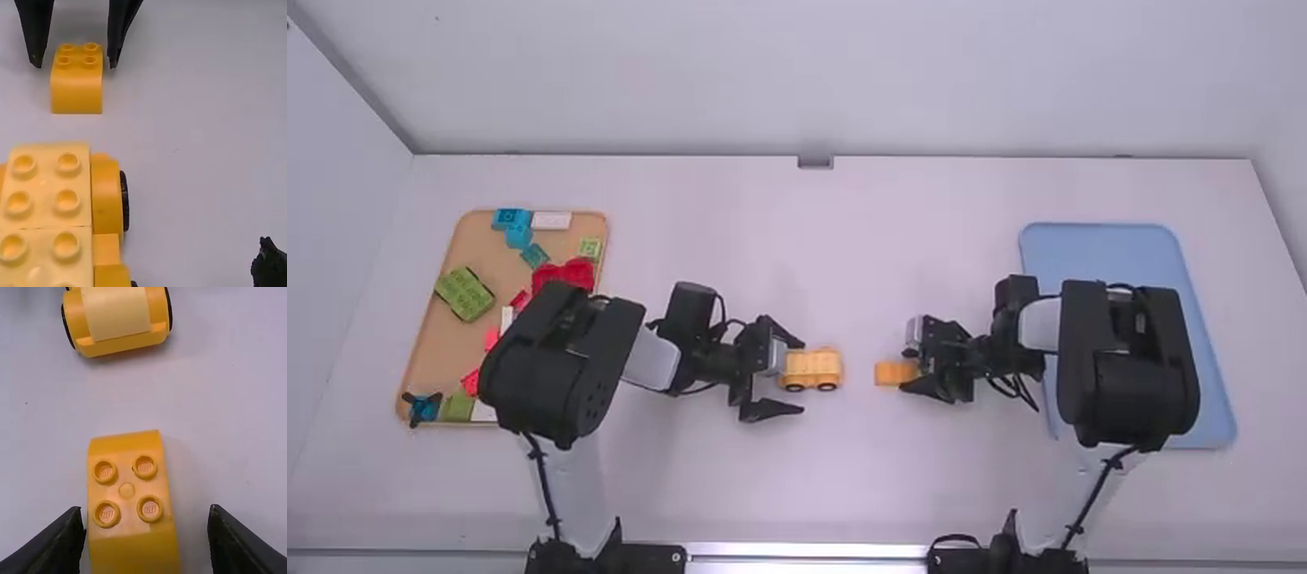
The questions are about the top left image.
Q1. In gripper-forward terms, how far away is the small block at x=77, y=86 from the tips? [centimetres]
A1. 11.3

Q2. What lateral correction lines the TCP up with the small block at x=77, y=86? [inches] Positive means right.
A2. -0.6

